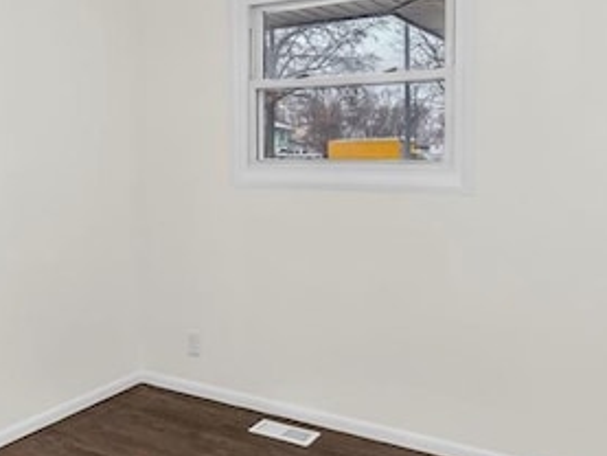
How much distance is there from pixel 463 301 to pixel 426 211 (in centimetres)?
39

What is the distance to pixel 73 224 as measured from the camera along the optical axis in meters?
3.28

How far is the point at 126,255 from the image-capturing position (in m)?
3.64

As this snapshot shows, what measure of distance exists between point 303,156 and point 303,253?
1.56 ft

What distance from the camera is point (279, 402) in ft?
11.2

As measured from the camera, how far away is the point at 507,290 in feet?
9.27

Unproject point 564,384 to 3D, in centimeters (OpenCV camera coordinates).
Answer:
(97, 57, 278)

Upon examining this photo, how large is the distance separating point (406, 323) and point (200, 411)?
3.72 ft

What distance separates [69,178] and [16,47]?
69 centimetres

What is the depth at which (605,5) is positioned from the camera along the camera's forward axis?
8.25 ft

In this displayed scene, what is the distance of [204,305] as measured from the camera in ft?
11.7

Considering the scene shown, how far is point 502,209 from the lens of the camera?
2.80 metres

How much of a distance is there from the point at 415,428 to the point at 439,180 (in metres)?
1.06

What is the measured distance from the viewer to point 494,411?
2.92 m

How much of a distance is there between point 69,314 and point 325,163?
4.76 feet

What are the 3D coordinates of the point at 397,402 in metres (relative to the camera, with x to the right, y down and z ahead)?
(0.39, 0.74, 3.11)

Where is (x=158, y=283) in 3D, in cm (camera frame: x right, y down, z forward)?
(-79, 29, 369)

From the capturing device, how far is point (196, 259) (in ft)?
11.7

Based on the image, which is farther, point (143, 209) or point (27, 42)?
point (143, 209)

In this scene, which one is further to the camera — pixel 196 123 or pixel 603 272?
pixel 196 123

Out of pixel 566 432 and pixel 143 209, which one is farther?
pixel 143 209
